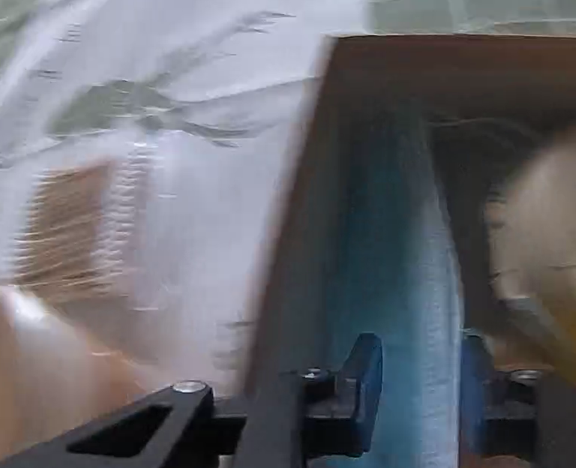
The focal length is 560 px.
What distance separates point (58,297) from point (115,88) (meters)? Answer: I get 0.137 m.
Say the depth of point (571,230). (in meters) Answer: I'd estimate 0.154 m.
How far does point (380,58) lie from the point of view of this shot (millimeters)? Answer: Its depth is about 188 mm.
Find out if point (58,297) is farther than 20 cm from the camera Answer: Yes
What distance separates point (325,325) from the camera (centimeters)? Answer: That's 16.5 cm.
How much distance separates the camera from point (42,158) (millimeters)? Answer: Close to 314 mm.
